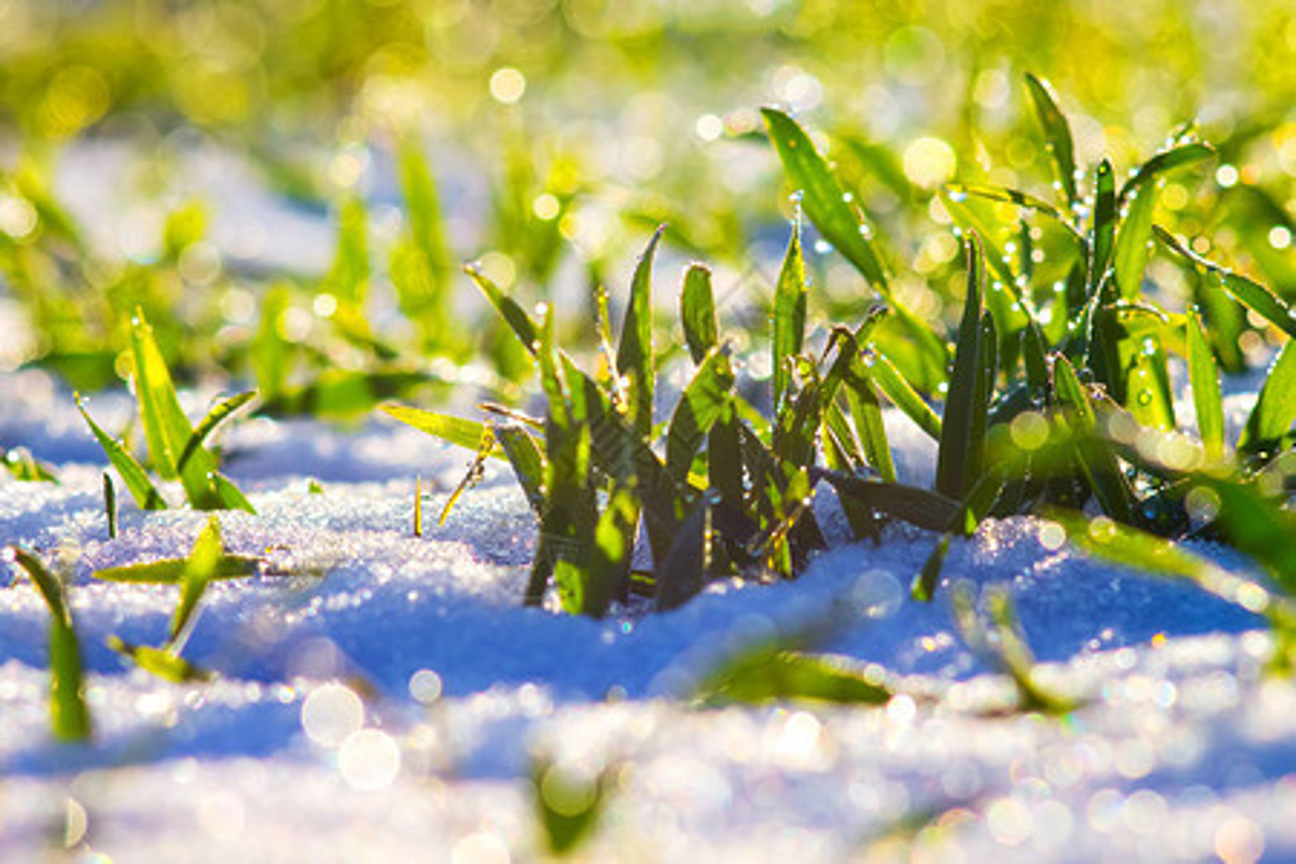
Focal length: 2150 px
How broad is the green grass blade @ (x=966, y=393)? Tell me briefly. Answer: About 0.7 cm.
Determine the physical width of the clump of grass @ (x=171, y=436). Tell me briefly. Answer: Looks like 4.8 cm.
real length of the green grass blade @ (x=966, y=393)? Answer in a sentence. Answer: It's about 5.4 cm long.
